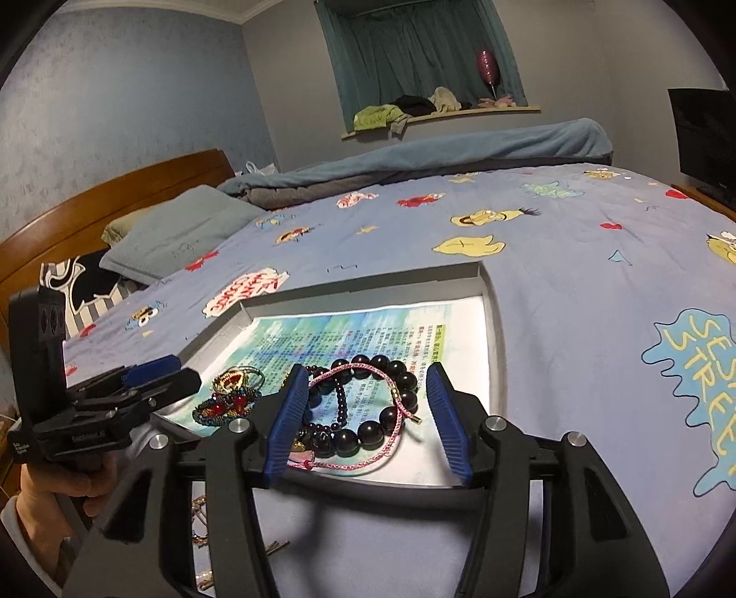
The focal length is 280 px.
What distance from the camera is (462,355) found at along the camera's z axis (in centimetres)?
18.7

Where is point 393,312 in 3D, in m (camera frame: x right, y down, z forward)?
(0.028, 0.010, 0.263)

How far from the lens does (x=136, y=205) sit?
100.6 cm

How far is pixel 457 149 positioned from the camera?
932 mm

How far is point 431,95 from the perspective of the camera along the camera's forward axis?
209.0 centimetres

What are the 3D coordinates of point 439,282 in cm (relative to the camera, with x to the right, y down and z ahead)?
(6.7, -1.7, 24.7)

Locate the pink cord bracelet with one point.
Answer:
[363, 414]

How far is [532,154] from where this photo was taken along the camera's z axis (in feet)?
2.609

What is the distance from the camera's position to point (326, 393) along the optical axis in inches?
7.75

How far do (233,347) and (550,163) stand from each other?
3.646 feet

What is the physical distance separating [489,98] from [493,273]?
2748mm

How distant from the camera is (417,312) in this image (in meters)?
0.251

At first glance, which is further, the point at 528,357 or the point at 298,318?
the point at 298,318

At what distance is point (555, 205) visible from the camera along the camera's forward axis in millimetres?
407

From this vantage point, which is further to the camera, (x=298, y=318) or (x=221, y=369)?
(x=298, y=318)

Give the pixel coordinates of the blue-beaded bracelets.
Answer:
(220,409)

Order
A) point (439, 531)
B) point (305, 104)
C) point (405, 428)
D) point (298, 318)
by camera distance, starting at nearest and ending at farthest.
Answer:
point (439, 531)
point (405, 428)
point (298, 318)
point (305, 104)

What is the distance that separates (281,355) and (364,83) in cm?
263.2

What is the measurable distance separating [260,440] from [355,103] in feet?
8.276
